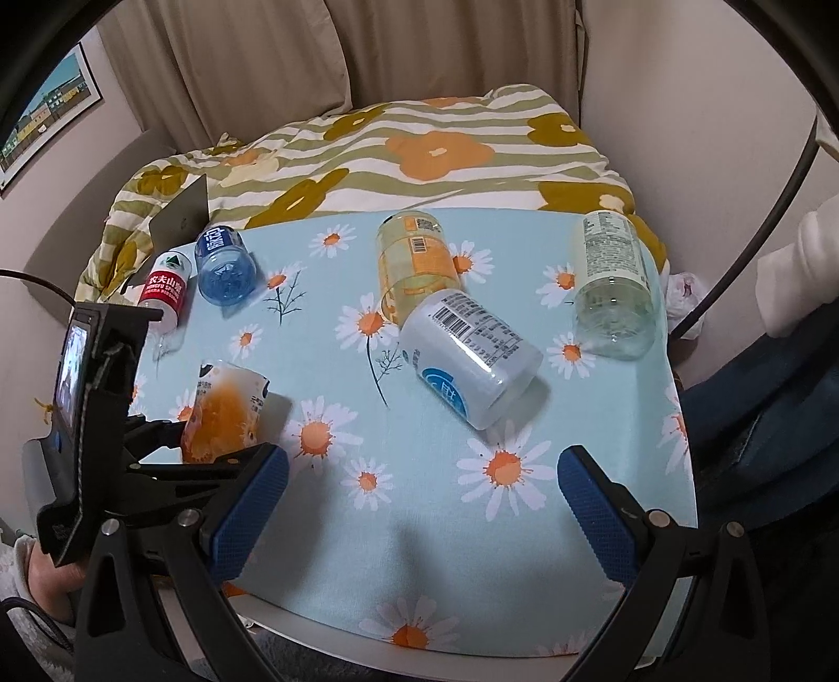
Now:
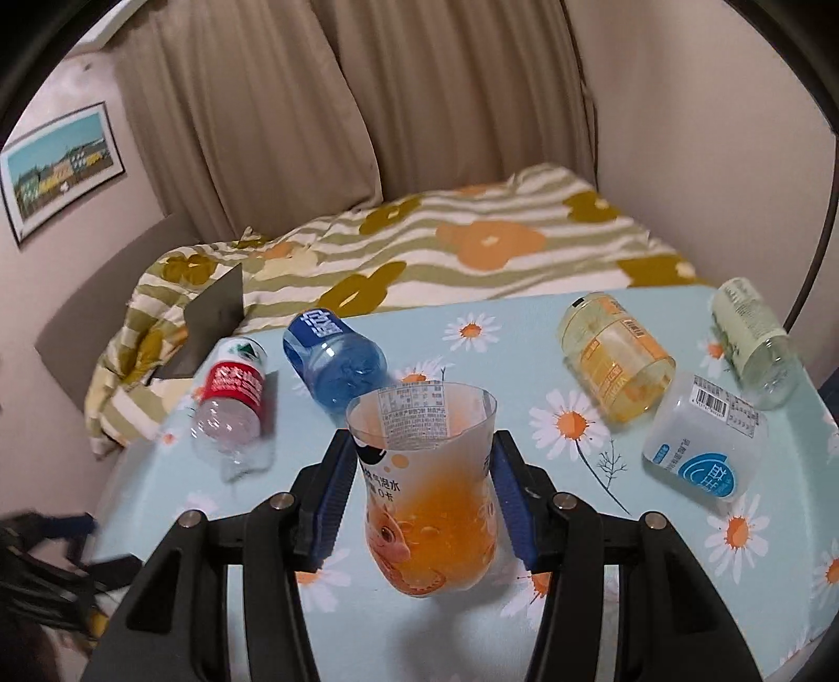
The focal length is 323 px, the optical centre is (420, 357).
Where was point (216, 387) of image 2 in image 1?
[148, 291]
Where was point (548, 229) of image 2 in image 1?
[500, 146]
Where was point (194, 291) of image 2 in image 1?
[165, 201]
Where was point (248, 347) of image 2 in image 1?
[174, 258]
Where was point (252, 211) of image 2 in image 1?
[226, 120]
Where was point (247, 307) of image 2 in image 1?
[211, 212]
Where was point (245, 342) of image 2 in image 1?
[173, 255]
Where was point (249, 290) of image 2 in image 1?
[214, 197]
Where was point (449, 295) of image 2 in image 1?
[377, 202]
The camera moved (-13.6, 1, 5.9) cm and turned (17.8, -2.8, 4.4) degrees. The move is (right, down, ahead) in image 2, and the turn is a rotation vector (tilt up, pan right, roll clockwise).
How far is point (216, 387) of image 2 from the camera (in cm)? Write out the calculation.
Same point in image 1: (148, 291)
Lens distortion: too large to triangulate
Depth by eye ≈ 23.6 cm
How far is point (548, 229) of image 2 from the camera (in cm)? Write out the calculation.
Same point in image 1: (500, 146)
Lens distortion: too large to triangulate
Depth by eye ≈ 80.3 cm
